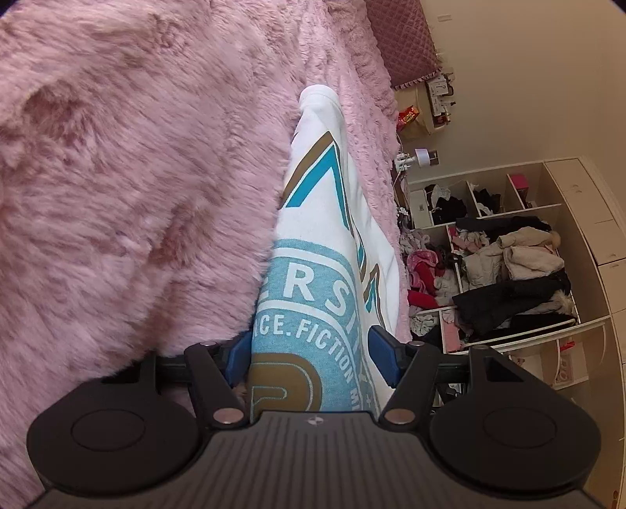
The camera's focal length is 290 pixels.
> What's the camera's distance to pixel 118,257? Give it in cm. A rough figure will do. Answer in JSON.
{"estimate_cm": 7}
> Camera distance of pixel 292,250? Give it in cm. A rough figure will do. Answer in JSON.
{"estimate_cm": 14}
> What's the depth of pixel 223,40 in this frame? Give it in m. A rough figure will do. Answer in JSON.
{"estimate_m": 0.12}
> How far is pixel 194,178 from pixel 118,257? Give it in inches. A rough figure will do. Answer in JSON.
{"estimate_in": 2}
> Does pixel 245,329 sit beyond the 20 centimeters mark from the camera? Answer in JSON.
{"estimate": false}
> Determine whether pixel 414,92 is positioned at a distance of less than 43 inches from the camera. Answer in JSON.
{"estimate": false}
